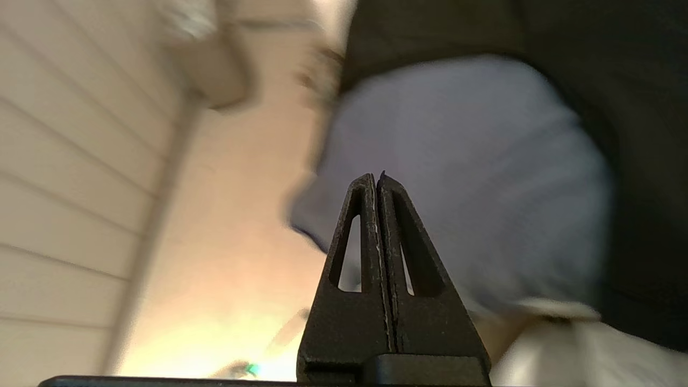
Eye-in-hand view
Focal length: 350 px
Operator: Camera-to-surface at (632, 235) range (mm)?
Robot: 326 mm.
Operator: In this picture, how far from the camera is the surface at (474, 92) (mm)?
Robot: Looks like 365 mm.
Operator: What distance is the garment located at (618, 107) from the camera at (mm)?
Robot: I'd say 323 mm.
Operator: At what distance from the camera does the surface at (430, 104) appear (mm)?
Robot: 371 mm.
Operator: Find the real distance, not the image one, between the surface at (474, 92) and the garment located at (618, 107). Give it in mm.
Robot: Around 127 mm, point to point.
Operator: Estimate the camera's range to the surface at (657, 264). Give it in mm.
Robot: Its depth is about 324 mm.
